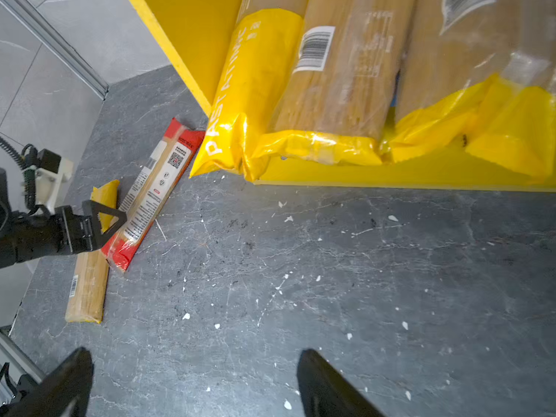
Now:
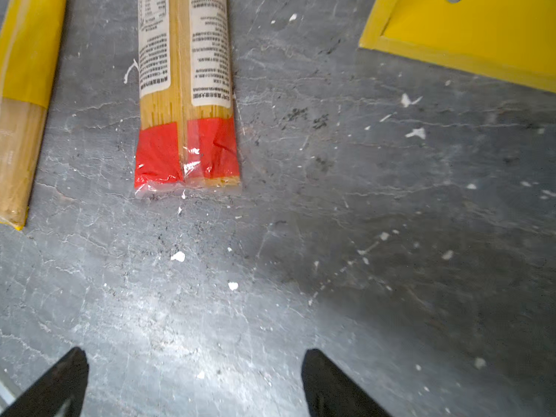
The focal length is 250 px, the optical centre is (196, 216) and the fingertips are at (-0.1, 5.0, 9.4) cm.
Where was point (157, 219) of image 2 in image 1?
[172, 297]
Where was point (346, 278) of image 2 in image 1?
[273, 305]
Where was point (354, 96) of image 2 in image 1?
[257, 207]
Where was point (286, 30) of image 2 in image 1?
[221, 183]
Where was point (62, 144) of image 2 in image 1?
[119, 267]
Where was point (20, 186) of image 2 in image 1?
[99, 296]
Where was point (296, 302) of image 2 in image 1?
[251, 327]
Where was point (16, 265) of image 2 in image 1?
[98, 347]
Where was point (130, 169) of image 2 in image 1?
[155, 272]
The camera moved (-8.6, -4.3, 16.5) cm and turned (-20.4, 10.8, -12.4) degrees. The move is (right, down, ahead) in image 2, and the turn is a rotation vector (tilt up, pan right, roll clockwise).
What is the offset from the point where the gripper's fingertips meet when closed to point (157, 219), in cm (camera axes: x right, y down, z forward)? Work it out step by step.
Match in image 1: (172, 297)
Lens distortion: small
Corrected for the turn = (172, 297) rotated by (20.4, -10.8, 12.4) degrees = (118, 195)
Shift in x = 118 - 157 = -39 px
Pixels from centre = 118 - 196 = -78 px
Depth = (focal length · move right - pixels from centre · move ahead) / shift = (250 · (-8.6) - (-78) · 16.5) / (-39) = (-2150 - (-1287)) / (-39) = -863 / (-39) = 22.1 cm
Right of the camera = (x - centre x) · depth / focal length = (157 - 196) · 22.1 / 250 = -3.4 cm
Down from the camera = (y - centre y) · depth / focal length = (219 - 216) · 22.1 / 250 = 0.3 cm
From the fingertips = (right, down, depth) - fingertips = (-3.4, 0.3, 22.1) - (-0.1, 5.0, 9.4) = (-3.3, -4.7, 12.7) cm
Between the fingers? no
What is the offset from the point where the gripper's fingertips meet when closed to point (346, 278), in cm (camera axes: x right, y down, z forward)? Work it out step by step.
Match in image 1: (273, 305)
Lens distortion: small
Corrected for the turn = (273, 305) rotated by (20.4, -10.8, 12.4) degrees = (211, 220)
Shift in x = 211 - 346 = -135 px
Pixels from centre = 211 - 196 = 15 px
Depth = (focal length · move right - pixels from centre · move ahead) / shift = (250 · (-8.6) - 15 · 16.5) / (-135) = (-2150 - 247.5) / (-135) = -2397.5 / (-135) = 17.8 cm
Right of the camera ≈ 10.7 cm
Down from the camera ≈ 4.2 cm
From the fingertips = (right, down, depth) - fingertips = (10.7, 4.2, 17.8) - (-0.1, 5.0, 9.4) = (10.8, -0.8, 8.4) cm
Between the fingers? no
